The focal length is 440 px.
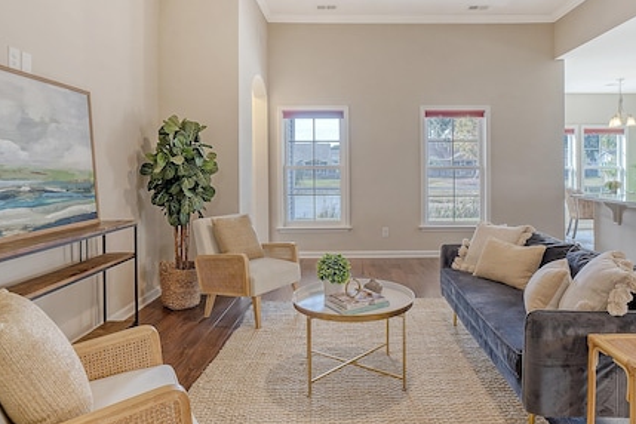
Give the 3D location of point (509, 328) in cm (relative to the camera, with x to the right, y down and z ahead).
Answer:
(101, 60, 225)

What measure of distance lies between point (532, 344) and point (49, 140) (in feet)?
9.66

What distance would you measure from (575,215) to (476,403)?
568cm

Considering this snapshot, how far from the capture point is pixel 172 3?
430 cm

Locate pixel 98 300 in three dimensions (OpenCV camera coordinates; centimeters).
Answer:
(-163, 65, 359)

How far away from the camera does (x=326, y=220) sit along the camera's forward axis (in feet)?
20.1

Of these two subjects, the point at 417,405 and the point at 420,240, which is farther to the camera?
the point at 420,240

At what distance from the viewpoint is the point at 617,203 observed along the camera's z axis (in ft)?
13.9

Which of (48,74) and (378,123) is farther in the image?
(378,123)

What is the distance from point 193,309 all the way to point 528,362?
2.97 meters

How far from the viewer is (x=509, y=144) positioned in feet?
18.8

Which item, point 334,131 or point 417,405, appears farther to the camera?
point 334,131

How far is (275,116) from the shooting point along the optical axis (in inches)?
235

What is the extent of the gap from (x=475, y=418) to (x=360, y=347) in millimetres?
1003

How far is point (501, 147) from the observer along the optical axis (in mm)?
5740

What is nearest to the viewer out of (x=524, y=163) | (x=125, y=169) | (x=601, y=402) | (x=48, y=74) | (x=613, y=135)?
(x=601, y=402)

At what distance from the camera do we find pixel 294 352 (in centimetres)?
308

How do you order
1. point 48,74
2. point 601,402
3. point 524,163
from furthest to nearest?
1. point 524,163
2. point 48,74
3. point 601,402

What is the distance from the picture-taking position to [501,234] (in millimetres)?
3263

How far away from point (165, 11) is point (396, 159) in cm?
326

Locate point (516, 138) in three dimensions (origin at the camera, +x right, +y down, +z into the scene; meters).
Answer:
(2.75, -1.01, 5.70)

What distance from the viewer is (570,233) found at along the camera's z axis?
26.5 feet

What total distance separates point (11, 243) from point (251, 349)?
1535mm
